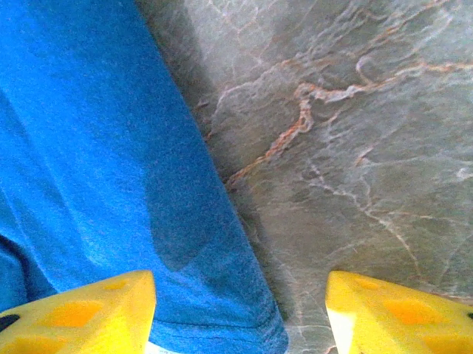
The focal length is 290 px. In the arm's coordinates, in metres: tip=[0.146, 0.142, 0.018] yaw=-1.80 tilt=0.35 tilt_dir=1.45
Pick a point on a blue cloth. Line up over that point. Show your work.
Blue cloth: at (112, 191)
Spot straight below the gripper: (240, 283)
Error right in the image: about -0.032 m
Error up in the image: about 0.035 m
Image right, in the arm's axes = (cos(yaw), sin(yaw)) = (cos(-1.80), sin(-1.80)) = (-0.227, -0.974)
Image up, in the arm's axes = (-sin(yaw), cos(yaw)) = (0.974, -0.227)
Move = error right * image right + error up * image up = -0.032 * (-0.227, -0.974) + 0.035 * (0.974, -0.227) = (0.041, 0.023) m
Goal = tip + move = (0.146, 0.142) + (0.041, 0.023) = (0.187, 0.165) m
Length of the move = sqrt(0.041^2 + 0.023^2) = 0.047 m
Lined up to begin with (within 0.02 m)? 0.047 >= 0.02, so no
